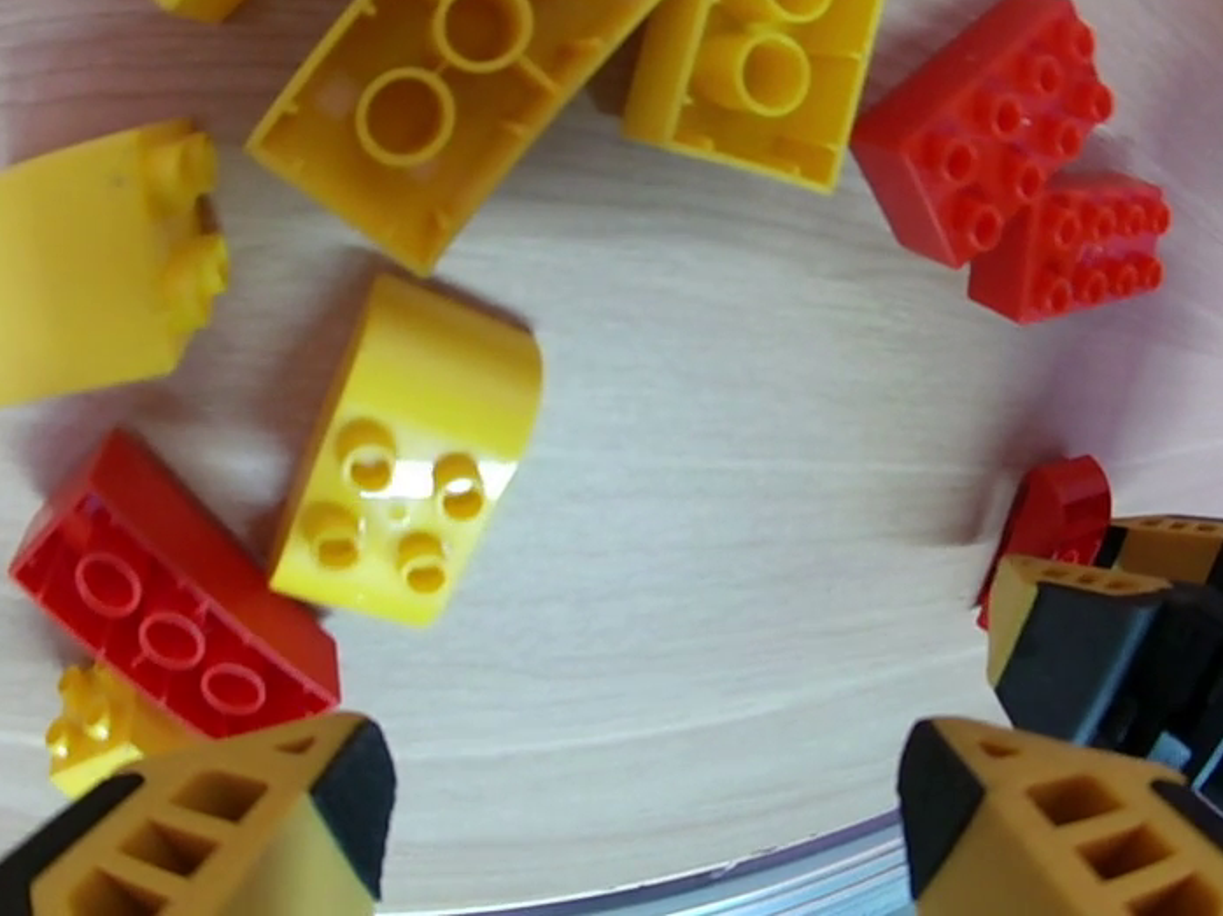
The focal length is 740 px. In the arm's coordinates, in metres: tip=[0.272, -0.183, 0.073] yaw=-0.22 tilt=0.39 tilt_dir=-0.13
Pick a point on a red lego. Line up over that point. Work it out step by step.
Red lego: pixel (125, 559)
Where the gripper would land: (524, 508)
Offset right in the image ≈ -0.076 m
Offset up in the image ≈ 0.017 m (as if seen from straight overhead; perspective puts the point's pixel below the landing spot)
Image right, in the arm's axes = (cos(yaw), sin(yaw)) = (cos(-0.22), sin(-0.22)) = (0.976, -0.218)
Image up, in the arm's axes = (-sin(yaw), cos(yaw)) = (0.218, 0.976)
Move = offset right * image right + offset up * image up = -0.076 * (0.976, -0.218) + 0.017 * (0.218, 0.976) = (-0.070, 0.033) m
Goal = tip + move = (0.272, -0.183) + (-0.070, 0.033) = (0.202, -0.150) m
Distance to move = sqrt((-0.070)^2 + 0.033^2) = 0.077 m
Lined up to begin with (within 0.02 m)? 0.077 >= 0.02, so no
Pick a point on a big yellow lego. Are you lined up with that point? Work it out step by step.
Big yellow lego: pixel (81, 260)
Where the gripper would land: (524, 508)
Offset right in the image ≈ -0.063 m
Offset up in the image ≈ 0.068 m
Image right, in the arm's axes = (cos(yaw), sin(yaw)) = (cos(-0.22), sin(-0.22)) = (0.976, -0.218)
Image up, in the arm's axes = (-sin(yaw), cos(yaw)) = (0.218, 0.976)
Move = offset right * image right + offset up * image up = -0.063 * (0.976, -0.218) + 0.068 * (0.218, 0.976) = (-0.047, 0.080) m
Goal = tip + move = (0.272, -0.183) + (-0.047, 0.080) = (0.225, -0.103) m
Distance to move = sqrt((-0.047)^2 + 0.080^2) = 0.093 m
Lined up (within 0.02 m)? 0.093 >= 0.02, so no
